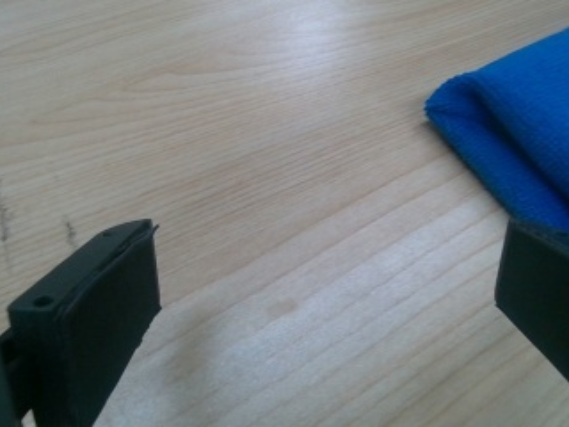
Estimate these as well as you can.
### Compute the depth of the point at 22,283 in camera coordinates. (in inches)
I'd say 5.0 inches.

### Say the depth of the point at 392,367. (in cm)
11.5 centimetres or so.

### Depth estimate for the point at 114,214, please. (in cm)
Maybe 14.1 centimetres.

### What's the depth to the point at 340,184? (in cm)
That's 14.9 centimetres.

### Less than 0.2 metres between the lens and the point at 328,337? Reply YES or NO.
YES.

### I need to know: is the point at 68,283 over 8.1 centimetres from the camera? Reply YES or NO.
NO.

